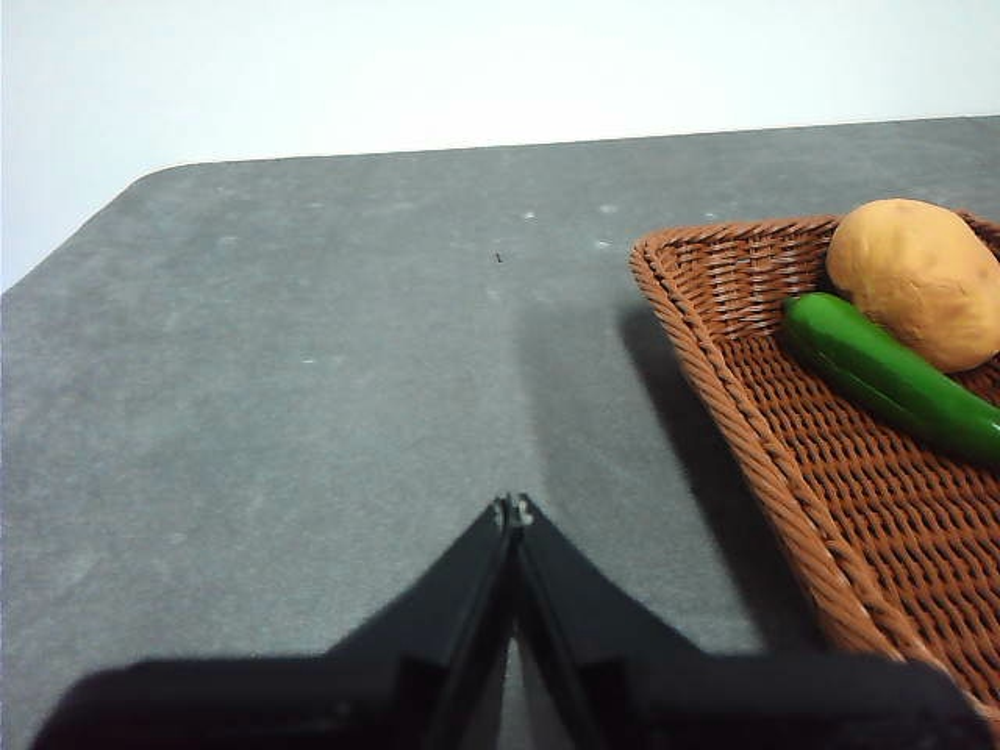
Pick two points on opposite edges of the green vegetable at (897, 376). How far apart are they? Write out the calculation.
True span ≈ 3.0 cm
Edges: (873, 412), (915, 353)
Apparent span = √((915 - 873)² + (412 - 353)²) = 72 px
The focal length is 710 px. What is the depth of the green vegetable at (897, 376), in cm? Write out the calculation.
Depth = focal length · true span / apparent span = 710 · 3.0 / 72 = 29.6 cm
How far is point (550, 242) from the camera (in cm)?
52.8
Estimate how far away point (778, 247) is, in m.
0.380
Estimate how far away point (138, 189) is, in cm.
67.5
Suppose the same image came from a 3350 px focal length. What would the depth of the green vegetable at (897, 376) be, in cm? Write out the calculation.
Depth = focal length · true span / apparent span = 3350 · 3.0 / 72 = 139.6 cm
